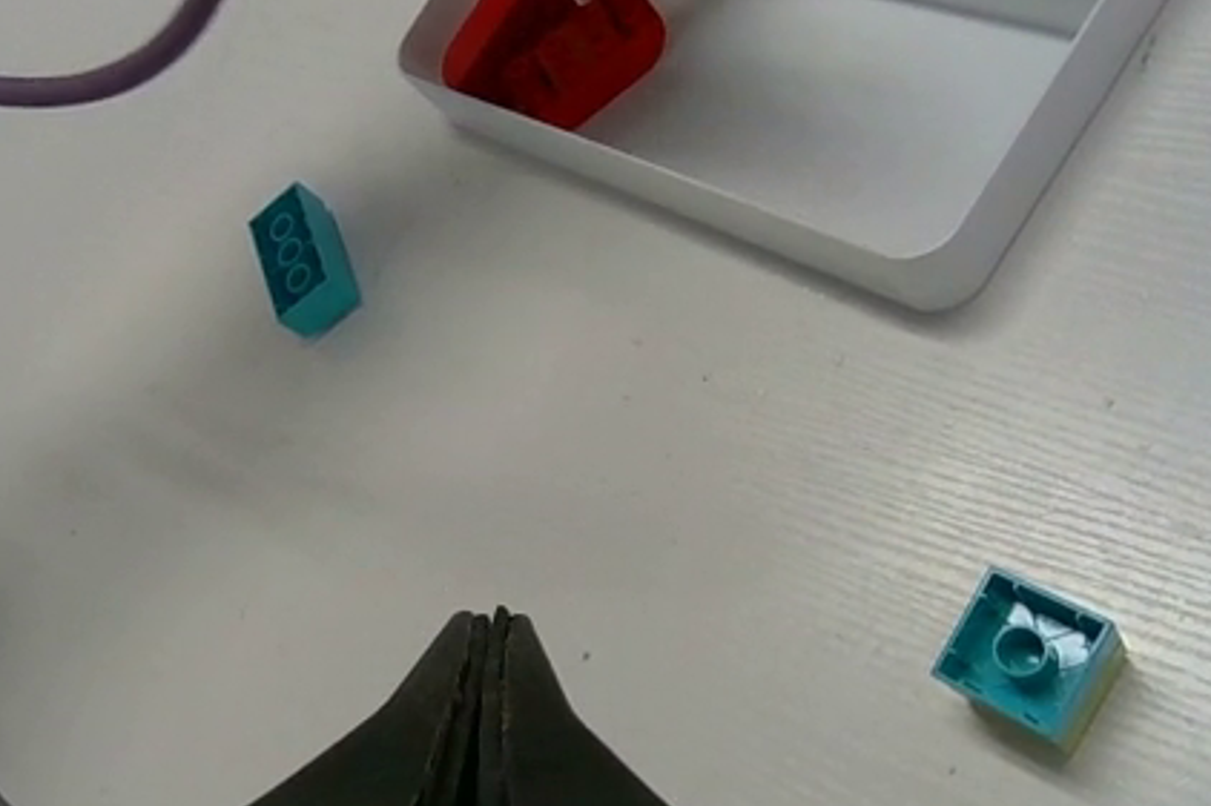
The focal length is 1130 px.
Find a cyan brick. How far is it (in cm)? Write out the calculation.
Pixel: (305, 265)
Edge pixels: (261, 274), (346, 246)
Apparent span = sqrt((346 - 261)**2 + (274 - 246)**2) = 89 px
True span ~ 4.0 cm
Depth = focal length * true span / apparent span = 1130 * 4.0 / 89 = 50.8 cm
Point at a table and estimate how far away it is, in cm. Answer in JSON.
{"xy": [770, 557], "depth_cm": 35.9}
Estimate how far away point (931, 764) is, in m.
0.316
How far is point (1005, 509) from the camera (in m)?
0.326
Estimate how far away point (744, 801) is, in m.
0.341
